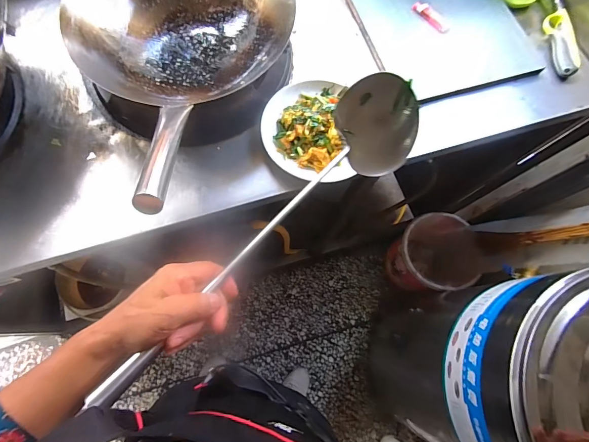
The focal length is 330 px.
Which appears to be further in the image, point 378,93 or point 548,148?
point 548,148

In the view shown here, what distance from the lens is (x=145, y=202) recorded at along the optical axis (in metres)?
0.319

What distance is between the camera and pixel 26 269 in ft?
1.478

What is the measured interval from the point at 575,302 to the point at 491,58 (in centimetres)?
42.4

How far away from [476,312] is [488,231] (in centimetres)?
35.7

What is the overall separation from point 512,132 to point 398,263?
562 mm

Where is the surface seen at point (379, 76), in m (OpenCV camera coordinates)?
(0.099, -0.172, 0.404)

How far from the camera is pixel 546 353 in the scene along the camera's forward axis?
0.501 metres

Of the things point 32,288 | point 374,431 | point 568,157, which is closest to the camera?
point 568,157

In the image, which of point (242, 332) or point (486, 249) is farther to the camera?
point (242, 332)

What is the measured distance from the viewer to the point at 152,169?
0.344 metres

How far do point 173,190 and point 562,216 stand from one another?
800 millimetres

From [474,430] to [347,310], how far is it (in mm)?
633

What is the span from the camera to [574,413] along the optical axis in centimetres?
47.0

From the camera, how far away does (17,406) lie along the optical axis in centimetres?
23.7

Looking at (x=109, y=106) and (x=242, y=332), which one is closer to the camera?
(x=109, y=106)

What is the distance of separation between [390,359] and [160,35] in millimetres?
1088

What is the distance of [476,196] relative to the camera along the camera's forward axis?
41.59 inches

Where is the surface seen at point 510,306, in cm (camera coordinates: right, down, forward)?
(35.7, 14.3, 58.1)

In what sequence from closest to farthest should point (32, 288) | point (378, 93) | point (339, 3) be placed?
point (378, 93)
point (339, 3)
point (32, 288)

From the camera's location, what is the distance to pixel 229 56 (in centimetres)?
58.1

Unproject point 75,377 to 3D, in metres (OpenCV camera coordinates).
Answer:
(-0.181, 0.128, 0.261)

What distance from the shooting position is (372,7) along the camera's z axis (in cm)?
63.7
